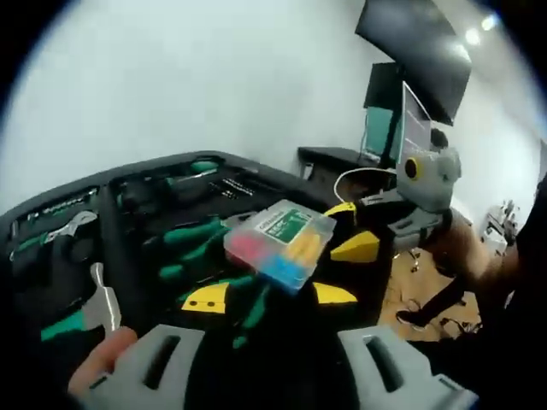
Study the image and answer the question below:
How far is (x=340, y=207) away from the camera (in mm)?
220

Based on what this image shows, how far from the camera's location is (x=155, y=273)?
0.383 feet

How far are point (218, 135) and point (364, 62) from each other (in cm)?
189.7

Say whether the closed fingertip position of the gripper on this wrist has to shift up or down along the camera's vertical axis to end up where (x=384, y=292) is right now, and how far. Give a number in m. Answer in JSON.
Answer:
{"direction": "down", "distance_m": 0.053}

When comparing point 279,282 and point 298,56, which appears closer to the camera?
point 279,282

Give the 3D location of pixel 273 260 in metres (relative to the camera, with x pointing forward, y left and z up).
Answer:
(0.139, 0.003, -0.044)

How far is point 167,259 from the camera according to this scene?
5.29 inches

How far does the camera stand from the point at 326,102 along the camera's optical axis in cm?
118.2

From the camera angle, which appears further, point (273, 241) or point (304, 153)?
point (304, 153)

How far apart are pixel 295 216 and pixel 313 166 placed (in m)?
1.104

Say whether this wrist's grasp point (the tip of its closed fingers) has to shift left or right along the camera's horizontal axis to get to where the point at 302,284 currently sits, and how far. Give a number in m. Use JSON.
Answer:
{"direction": "right", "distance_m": 0.022}

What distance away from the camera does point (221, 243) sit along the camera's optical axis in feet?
0.566

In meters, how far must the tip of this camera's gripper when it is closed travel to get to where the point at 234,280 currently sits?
0.034

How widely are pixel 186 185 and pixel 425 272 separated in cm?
195.6

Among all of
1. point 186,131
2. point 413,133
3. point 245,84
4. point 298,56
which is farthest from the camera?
point 298,56

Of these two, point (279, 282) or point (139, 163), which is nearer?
point (279, 282)

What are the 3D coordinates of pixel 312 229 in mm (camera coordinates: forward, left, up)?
(178, -35, -24)

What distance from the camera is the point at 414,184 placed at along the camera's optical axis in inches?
6.44

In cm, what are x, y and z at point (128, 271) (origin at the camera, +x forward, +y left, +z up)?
(10.7, 12.5, -5.5)

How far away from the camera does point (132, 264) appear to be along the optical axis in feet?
0.376

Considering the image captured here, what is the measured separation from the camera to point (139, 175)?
289 mm

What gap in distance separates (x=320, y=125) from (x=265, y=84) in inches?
26.09

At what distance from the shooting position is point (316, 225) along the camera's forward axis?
0.184 metres

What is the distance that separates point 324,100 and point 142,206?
4.437ft

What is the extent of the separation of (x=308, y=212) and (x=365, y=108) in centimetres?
104.6

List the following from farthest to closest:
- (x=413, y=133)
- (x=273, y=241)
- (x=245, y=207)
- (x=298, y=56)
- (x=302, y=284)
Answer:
(x=298, y=56), (x=413, y=133), (x=245, y=207), (x=273, y=241), (x=302, y=284)

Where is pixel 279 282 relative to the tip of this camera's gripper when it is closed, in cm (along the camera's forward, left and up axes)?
(0.3, -0.4, -0.7)
